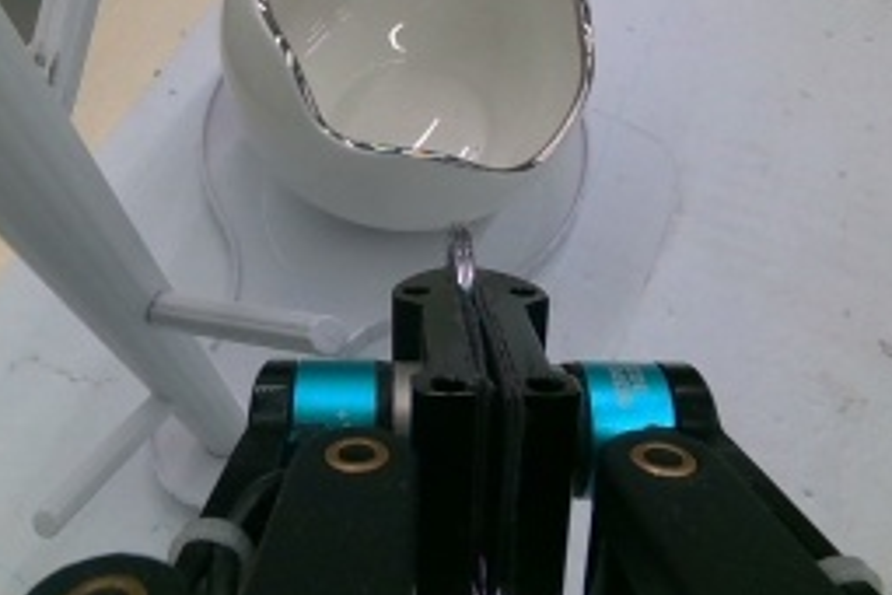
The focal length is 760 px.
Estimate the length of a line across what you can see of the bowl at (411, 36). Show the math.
Physical span ≈ 13.3 cm
Edges: (222, 54), (592, 54)
Span in the image = 592 − 222 = 370 px
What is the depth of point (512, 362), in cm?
9.0
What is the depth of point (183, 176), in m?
0.328
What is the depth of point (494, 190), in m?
0.257
